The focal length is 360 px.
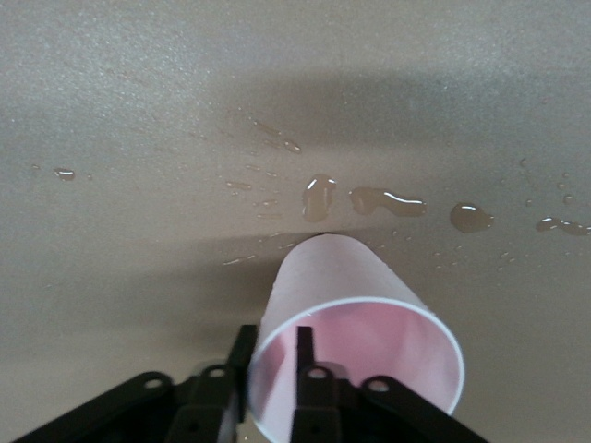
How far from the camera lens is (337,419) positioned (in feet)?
0.30

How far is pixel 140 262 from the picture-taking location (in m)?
0.20

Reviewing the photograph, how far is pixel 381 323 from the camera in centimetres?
18.7

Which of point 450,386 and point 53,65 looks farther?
point 53,65

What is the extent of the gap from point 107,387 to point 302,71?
0.720 feet

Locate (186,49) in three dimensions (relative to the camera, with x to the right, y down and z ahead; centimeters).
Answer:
(-5.0, -7.9, 16.0)

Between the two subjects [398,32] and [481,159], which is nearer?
[398,32]

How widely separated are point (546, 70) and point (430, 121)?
60 mm

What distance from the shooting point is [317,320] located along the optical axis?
0.684 ft

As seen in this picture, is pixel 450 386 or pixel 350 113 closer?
pixel 450 386

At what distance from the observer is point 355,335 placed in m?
0.19

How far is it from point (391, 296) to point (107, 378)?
7.67 inches

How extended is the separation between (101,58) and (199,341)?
158mm

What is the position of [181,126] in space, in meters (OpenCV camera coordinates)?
(-0.056, -0.047, 0.172)

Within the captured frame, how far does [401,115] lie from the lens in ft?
0.58

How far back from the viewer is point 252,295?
206mm

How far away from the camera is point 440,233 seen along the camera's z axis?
7.90 inches
